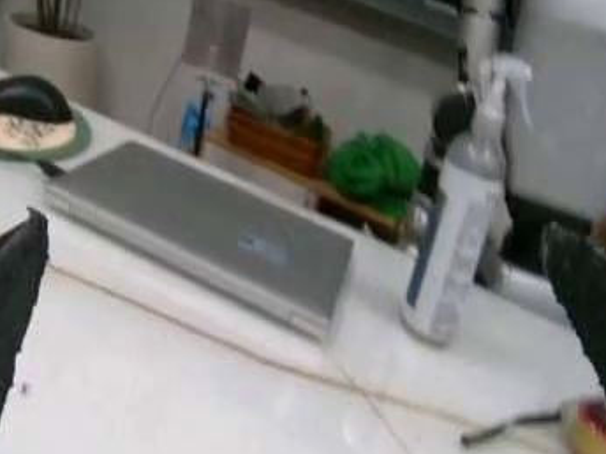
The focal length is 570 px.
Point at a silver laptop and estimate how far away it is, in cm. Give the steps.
Location: (240, 243)
Edges: (77, 169), (341, 291)
Apparent size = √((341 - 77)² + (291 - 169)²) = 291 px
Real size ≈ 29.9 cm
Distance = focal length · real size / apparent size = 570 · 29.9 / 291 = 58.6 cm
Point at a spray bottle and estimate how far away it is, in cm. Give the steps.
Location: (471, 187)
Edges: (439, 188), (497, 207)
Apparent size = √((497 - 439)² + (207 - 188)²) = 61 px
Real size ≈ 5.5 cm
Distance = focal length · real size / apparent size = 570 · 5.5 / 61 = 51.4 cm
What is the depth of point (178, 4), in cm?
247.1
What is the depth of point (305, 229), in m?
0.668
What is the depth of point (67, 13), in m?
2.511
